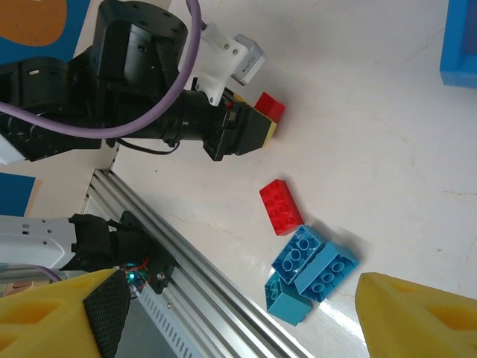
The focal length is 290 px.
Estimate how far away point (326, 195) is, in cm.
34.1
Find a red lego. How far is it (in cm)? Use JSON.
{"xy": [284, 214], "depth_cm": 35.3}
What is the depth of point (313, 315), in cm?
32.9
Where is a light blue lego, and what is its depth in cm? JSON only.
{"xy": [307, 242], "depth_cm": 33.4}
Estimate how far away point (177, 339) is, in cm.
46.6
